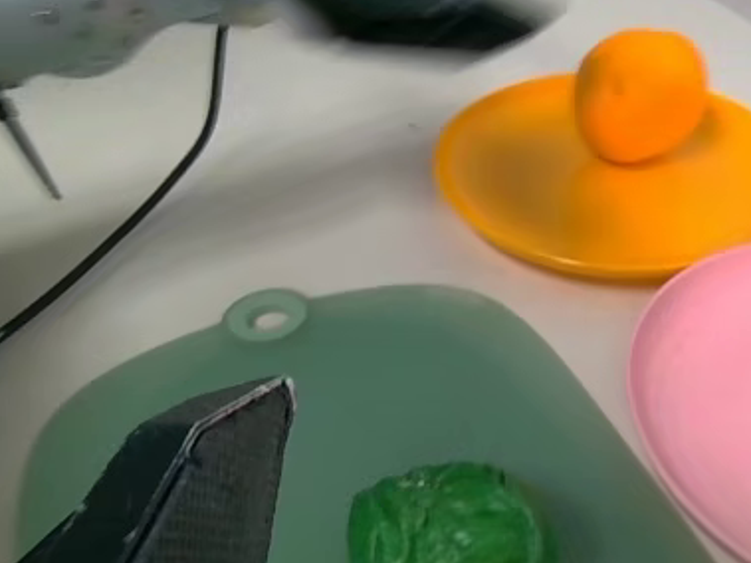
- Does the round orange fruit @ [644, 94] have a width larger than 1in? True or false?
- True.
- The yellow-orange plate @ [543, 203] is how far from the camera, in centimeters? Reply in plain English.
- The camera is separated from the yellow-orange plate @ [543, 203] by 42cm.
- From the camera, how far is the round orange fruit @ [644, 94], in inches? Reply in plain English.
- The estimated depth of the round orange fruit @ [644, 94] from the camera is 16in.
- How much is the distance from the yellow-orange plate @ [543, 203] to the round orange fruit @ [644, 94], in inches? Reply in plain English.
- The Euclidean distance from the yellow-orange plate @ [543, 203] to the round orange fruit @ [644, 94] measures 3in.
